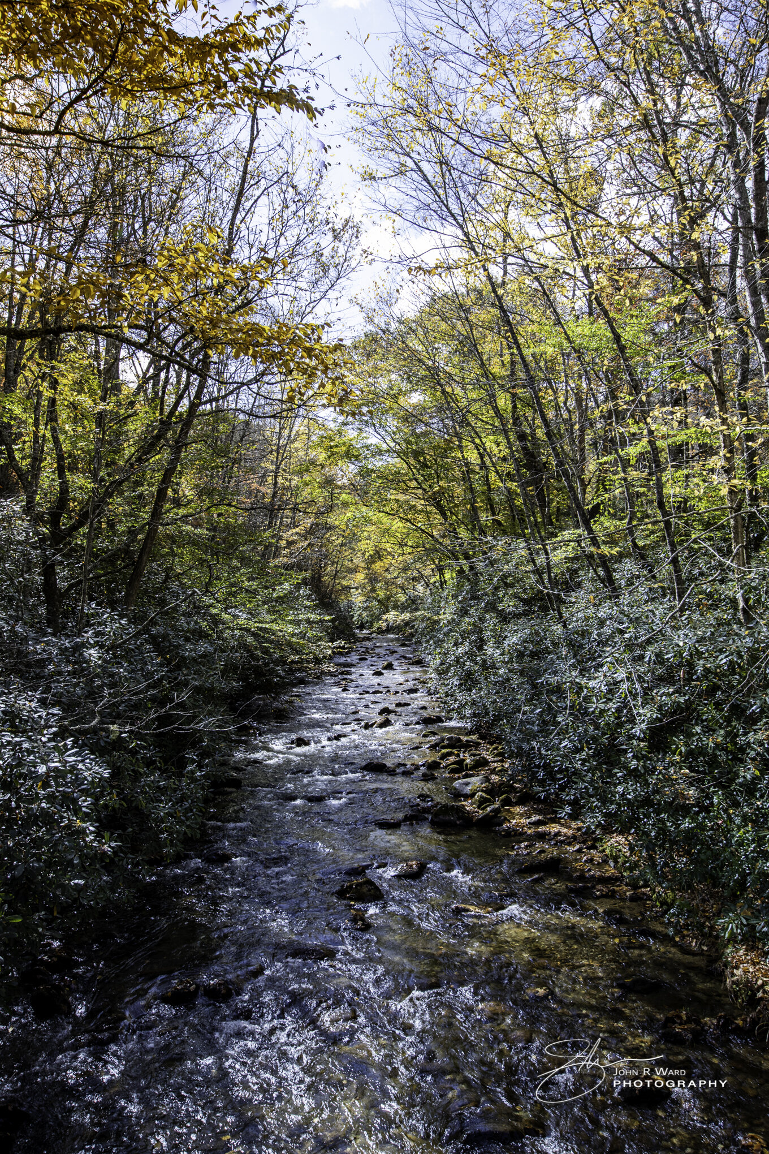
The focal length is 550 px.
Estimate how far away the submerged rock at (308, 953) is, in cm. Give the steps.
Endpoints: (286, 953), (336, 952)
Physical span ≈ 38.7 cm
Span in the image = √((336 − 286)² + (953 − 952)²) = 50 px
Depth = focal length × physical span / span in the image = 550 × 38.7 / 50 = 425.7 cm
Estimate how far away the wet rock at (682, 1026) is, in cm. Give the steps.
Endpoints: (660, 1026), (703, 1026)
Physical span ≈ 26.9 cm
Span in the image = 703 − 660 = 43 px
Depth = focal length × physical span / span in the image = 550 × 26.9 / 43 = 344.1 cm
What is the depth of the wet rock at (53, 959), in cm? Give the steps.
Endpoints: (36, 962), (75, 962)
Physical span ≈ 29.2 cm
Span in the image = 75 − 36 = 39 px
Depth = focal length × physical span / span in the image = 550 × 29.2 / 39 = 411.8 cm
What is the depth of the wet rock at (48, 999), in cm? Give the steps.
Endpoints: (30, 1005), (68, 997)
Physical span ≈ 25.4 cm
Span in the image = √((68 − 30)² + (1005 − 997)²) = 39 px
Depth = focal length × physical span / span in the image = 550 × 25.4 / 39 = 358.2 cm
